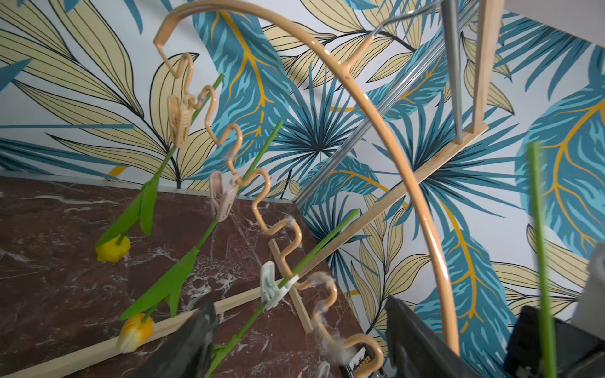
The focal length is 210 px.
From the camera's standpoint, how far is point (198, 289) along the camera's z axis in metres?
0.472

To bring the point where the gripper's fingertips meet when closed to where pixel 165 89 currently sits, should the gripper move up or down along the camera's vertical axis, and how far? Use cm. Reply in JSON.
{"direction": "up", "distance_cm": 24.2}

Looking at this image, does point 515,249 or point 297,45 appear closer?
point 297,45

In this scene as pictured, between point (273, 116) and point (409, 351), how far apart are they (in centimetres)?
62.1

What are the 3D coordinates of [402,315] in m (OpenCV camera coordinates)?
(0.038, 0.045, 0.081)

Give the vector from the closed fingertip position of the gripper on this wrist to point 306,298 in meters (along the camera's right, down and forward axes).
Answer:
(0.013, 0.274, 0.572)

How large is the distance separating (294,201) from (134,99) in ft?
2.355

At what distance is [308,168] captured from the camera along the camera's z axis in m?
0.918

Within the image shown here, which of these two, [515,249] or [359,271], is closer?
[515,249]

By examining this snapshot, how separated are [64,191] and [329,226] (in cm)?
80.3

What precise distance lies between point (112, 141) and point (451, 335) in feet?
2.034

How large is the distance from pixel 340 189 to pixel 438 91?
475 mm

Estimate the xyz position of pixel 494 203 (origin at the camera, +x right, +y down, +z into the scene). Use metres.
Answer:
(0.546, 0.040, 0.599)

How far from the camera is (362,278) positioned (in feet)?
2.688

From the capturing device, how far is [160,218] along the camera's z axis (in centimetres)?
51.9

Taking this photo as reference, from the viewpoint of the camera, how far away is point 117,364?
1.064 ft

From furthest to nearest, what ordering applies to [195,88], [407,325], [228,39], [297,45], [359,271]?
1. [359,271]
2. [297,45]
3. [195,88]
4. [228,39]
5. [407,325]

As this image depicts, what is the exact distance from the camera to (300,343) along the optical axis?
1.820 ft

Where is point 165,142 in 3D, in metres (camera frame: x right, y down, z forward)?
(-0.332, -0.104, 0.518)

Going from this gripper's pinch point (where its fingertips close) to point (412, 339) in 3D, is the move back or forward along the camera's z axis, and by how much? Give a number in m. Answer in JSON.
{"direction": "back", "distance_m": 0.021}

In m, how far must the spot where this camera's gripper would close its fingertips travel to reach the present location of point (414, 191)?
0.085

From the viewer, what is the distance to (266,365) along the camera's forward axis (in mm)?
465

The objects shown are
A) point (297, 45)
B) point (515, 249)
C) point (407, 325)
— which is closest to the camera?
point (407, 325)

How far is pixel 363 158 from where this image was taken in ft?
2.849

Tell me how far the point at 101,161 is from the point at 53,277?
0.238 m

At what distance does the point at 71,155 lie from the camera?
1.427 ft
